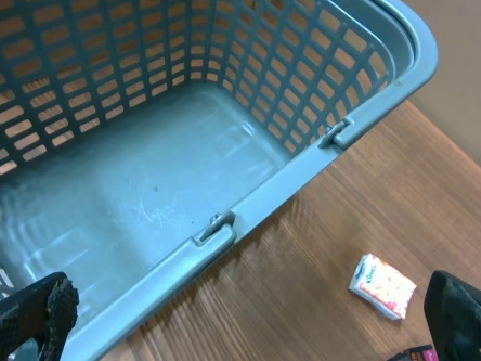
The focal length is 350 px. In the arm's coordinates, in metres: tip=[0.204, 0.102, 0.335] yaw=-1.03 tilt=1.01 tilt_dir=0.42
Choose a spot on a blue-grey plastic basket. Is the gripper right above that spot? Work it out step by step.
Blue-grey plastic basket: pixel (272, 188)
Where the gripper would land: (189, 356)
Offset right in the picture ~ 0.028 m
Offset up in the picture ~ 0.074 m
Picture right, in the arm's axes = (cos(yaw), sin(yaw)) = (cos(-1.03), sin(-1.03)) = (0.515, -0.857)
Picture up, in the arm's axes = (-sin(yaw), cos(yaw)) = (0.857, 0.515)
Move = offset right * picture right + offset up * picture up = 0.028 * (0.515, -0.857) + 0.074 * (0.857, 0.515) = (0.078, 0.014) m
New position = tip + move = (0.204, 0.102) + (0.078, 0.014) = (0.282, 0.116) m
Length of the move = sqrt(0.078**2 + 0.014**2) = 0.079 m
Lined up (within 0.02 m)? 0.079 >= 0.02, so no
